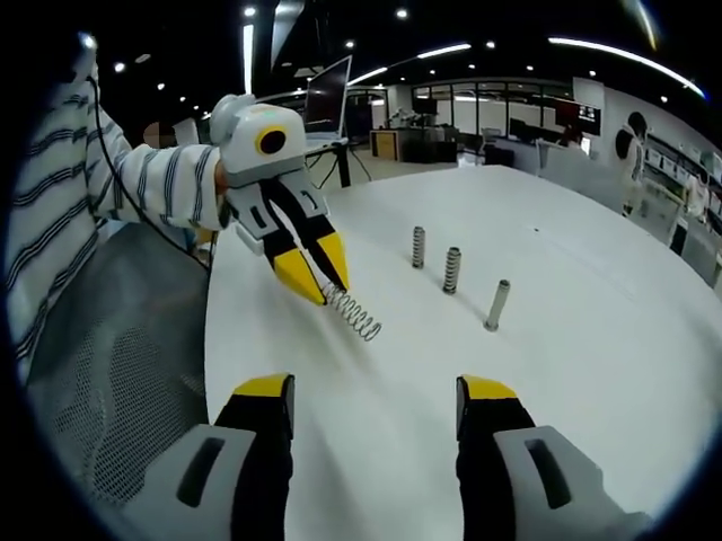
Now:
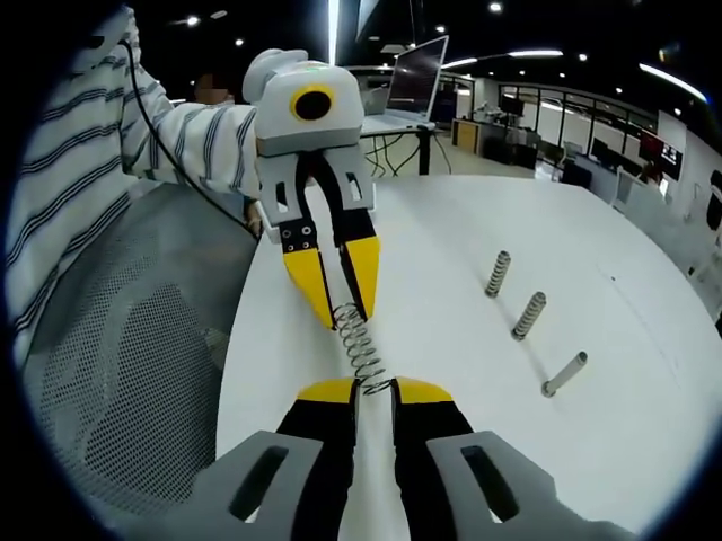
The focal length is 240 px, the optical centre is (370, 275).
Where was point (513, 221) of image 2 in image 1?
[431, 207]
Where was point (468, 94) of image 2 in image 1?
[382, 103]
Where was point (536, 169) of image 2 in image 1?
[458, 161]
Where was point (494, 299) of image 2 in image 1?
[422, 269]
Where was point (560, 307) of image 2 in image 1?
[485, 262]
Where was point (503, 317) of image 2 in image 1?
[432, 280]
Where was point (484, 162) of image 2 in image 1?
[406, 166]
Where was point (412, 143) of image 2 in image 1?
[330, 161]
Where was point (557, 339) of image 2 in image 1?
[488, 286]
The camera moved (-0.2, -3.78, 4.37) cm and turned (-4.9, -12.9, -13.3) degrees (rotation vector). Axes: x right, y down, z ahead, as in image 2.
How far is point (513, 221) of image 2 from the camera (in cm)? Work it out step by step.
In image 1: (431, 207)
Lens distortion: too large to triangulate
Depth ~ 39.8 cm
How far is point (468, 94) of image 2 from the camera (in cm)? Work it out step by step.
In image 1: (382, 103)
Lens distortion: too large to triangulate
Depth ~ 418.2 cm
